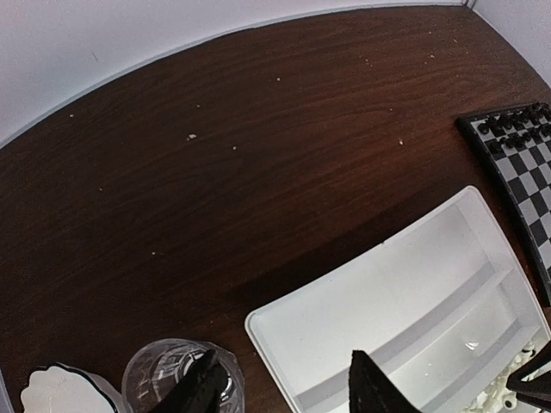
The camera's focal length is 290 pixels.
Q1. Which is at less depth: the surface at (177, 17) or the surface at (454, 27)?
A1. The surface at (177, 17)

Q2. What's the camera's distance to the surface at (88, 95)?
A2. 34.8 cm

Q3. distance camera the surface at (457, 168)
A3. 32.1 cm

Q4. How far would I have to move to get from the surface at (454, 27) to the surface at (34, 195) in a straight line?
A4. 80.5 cm

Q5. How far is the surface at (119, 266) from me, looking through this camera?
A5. 26.4 cm

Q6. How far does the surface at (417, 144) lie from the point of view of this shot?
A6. 33.0 cm

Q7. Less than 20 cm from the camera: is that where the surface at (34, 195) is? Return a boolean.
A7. False

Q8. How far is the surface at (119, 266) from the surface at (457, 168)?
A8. 41.1 cm

